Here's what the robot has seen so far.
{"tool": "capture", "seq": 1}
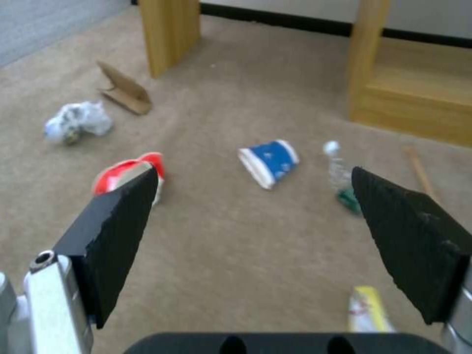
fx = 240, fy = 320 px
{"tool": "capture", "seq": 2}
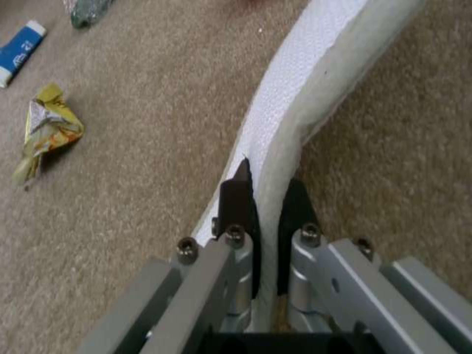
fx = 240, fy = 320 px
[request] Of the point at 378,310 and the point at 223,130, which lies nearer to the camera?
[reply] point at 378,310
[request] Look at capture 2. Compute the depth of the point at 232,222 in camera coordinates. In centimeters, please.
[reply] 9.8
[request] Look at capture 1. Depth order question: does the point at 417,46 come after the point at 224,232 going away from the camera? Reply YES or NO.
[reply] YES
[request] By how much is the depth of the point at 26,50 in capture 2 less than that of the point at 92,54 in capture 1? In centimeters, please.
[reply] 51.9
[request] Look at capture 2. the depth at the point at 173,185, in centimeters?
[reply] 18.4
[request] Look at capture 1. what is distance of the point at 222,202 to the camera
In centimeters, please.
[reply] 50.5
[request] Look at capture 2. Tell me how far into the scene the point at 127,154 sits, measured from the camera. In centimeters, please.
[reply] 22.2
